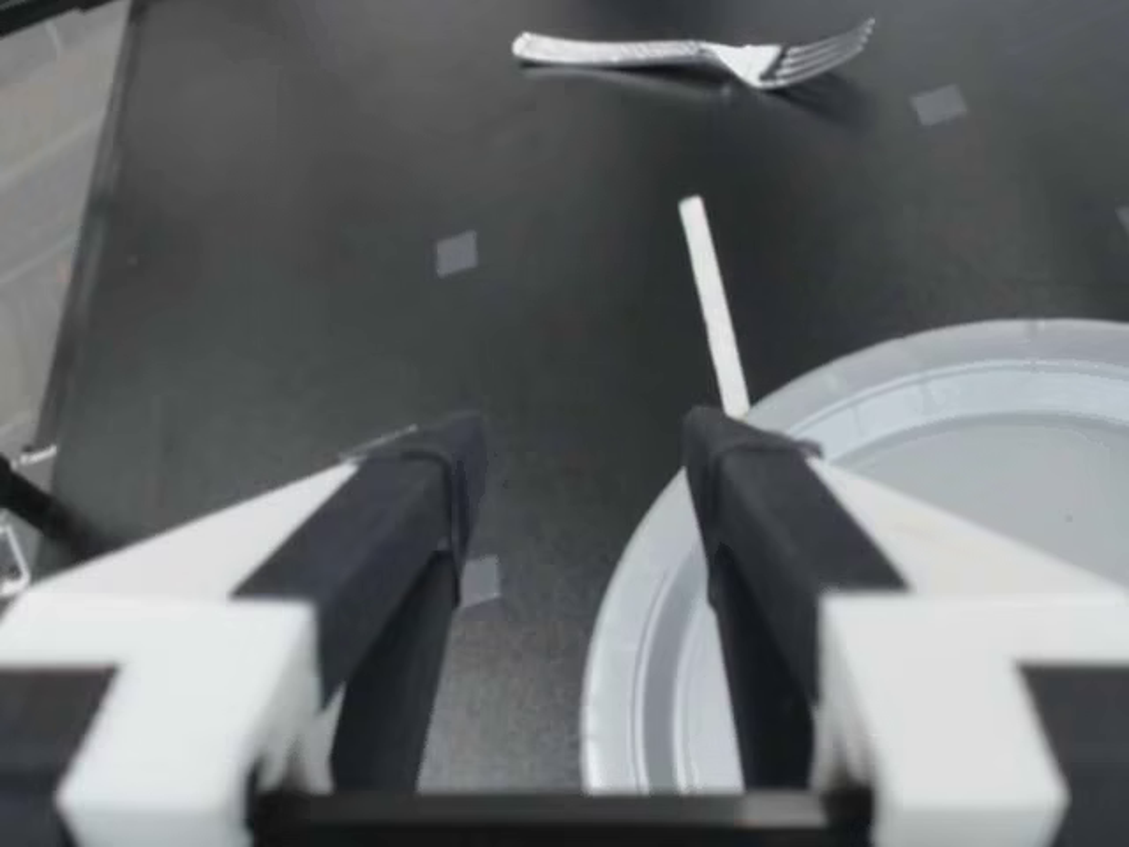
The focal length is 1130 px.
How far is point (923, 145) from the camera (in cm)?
44.6
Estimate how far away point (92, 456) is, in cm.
49.5
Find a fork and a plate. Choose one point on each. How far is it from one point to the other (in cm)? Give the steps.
Fork: at (762, 66), depth ≈ 49.4 cm
Plate: at (997, 422), depth ≈ 37.2 cm
Gap across the image ≈ 16.8 cm
Depth gap = 49.4 - 37.2 = 12.2 cm
Distance = √(gap across the image² + depth gap²) = √(16.8² + 12.2²) = 20.8 cm
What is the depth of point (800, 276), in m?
0.428
